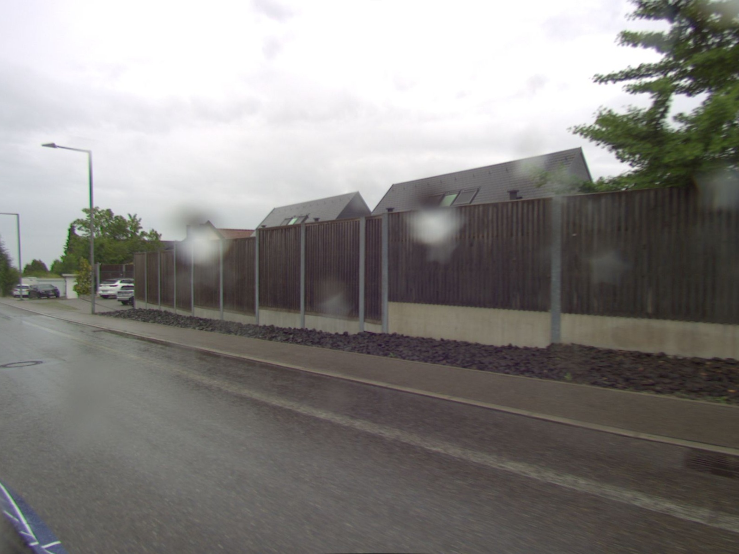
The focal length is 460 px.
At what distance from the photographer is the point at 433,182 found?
33.4m

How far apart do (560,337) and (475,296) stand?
177 centimetres

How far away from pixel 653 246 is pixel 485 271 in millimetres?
2838

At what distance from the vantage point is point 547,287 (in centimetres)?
804

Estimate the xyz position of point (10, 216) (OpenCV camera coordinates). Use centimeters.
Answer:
(-3394, -559, 4425)

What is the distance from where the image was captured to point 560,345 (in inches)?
306

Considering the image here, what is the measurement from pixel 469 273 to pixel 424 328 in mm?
1567

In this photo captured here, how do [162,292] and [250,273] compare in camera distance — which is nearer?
[250,273]

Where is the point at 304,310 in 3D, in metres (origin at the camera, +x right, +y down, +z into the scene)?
(-1.81, 0.91, 12.87)

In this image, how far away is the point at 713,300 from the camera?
6.54 m

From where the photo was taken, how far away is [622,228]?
725 cm

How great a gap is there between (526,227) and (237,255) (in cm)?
1019

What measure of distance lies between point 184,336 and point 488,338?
8.24m

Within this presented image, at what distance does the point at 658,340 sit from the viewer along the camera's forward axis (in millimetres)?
6994

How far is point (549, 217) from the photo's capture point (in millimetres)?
8018

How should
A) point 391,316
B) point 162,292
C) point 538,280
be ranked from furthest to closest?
point 162,292 > point 391,316 > point 538,280

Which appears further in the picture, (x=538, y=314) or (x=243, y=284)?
(x=243, y=284)

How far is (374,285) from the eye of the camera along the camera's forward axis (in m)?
10.8

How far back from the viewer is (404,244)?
10117 millimetres

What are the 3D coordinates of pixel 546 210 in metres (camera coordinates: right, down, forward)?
(3.09, -1.13, 7.98)

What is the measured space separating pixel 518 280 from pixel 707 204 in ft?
9.98

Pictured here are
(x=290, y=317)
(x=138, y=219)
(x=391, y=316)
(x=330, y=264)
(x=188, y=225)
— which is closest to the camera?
(x=391, y=316)

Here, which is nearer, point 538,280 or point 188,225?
point 538,280
